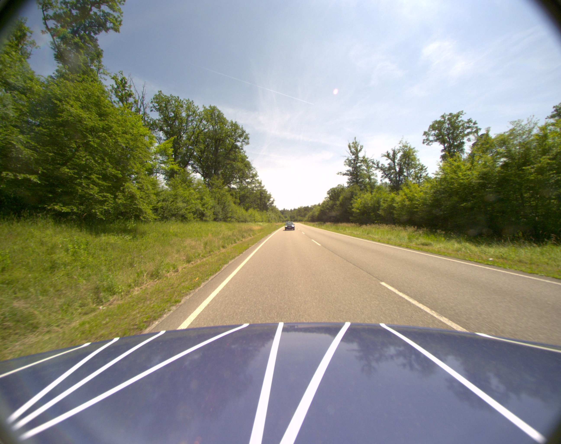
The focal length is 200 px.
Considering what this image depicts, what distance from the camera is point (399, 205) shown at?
26.2 m

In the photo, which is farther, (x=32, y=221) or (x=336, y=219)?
(x=336, y=219)

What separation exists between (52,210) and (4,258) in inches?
140

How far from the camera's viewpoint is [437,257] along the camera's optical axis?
8.53m

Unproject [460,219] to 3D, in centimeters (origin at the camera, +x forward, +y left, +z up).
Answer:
(1516, -1379, 35)

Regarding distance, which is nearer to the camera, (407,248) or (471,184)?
(407,248)

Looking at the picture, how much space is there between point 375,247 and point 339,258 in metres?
4.31

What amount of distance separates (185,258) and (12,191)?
243 inches

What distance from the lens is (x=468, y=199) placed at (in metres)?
15.7

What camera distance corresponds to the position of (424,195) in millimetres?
19082

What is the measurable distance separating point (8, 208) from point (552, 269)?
1906 cm

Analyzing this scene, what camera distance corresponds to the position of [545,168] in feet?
38.5

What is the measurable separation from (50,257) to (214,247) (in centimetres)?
672

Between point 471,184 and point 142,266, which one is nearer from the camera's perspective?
point 142,266

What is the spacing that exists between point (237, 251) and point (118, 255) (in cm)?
539

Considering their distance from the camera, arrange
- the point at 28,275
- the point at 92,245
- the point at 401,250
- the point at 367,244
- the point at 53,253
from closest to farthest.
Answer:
the point at 28,275, the point at 53,253, the point at 92,245, the point at 401,250, the point at 367,244

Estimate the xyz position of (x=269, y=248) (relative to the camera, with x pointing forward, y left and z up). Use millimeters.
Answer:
(12613, 752, -1545)

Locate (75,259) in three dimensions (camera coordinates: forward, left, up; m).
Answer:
(6.07, 6.36, -1.07)

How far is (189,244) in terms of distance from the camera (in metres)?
11.7

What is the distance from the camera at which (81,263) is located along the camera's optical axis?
5929 millimetres

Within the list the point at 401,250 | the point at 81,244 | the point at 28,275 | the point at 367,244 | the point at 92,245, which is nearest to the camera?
the point at 28,275

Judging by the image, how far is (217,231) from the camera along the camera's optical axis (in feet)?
61.6

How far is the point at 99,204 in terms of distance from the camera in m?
9.01
